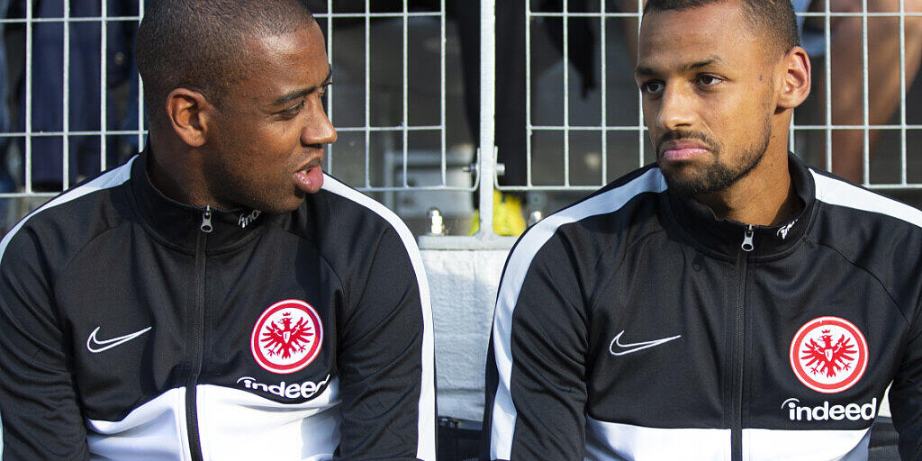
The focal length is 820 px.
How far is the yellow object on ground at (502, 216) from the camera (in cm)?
365.4
